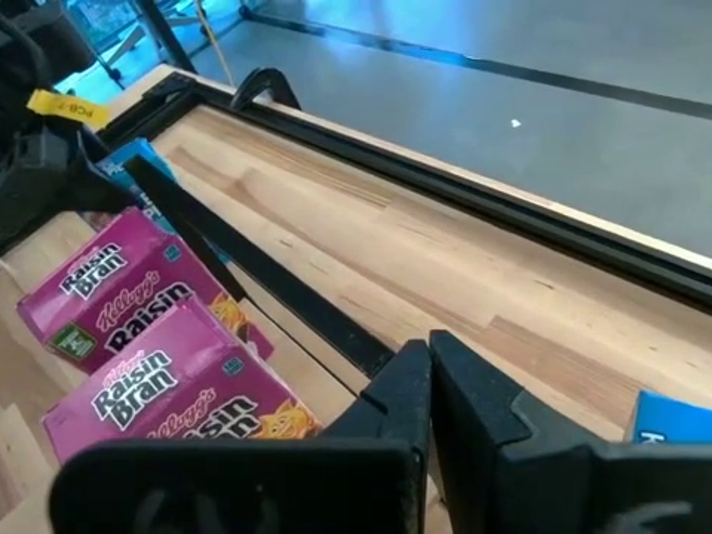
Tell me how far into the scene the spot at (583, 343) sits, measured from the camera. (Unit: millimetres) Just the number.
312
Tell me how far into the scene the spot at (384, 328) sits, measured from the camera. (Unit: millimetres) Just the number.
366
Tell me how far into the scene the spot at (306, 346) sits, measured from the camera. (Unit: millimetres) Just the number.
377
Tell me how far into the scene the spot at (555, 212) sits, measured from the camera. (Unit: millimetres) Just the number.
368
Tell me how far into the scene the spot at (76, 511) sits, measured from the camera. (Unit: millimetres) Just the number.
39
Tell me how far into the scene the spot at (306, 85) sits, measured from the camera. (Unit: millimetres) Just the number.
2496
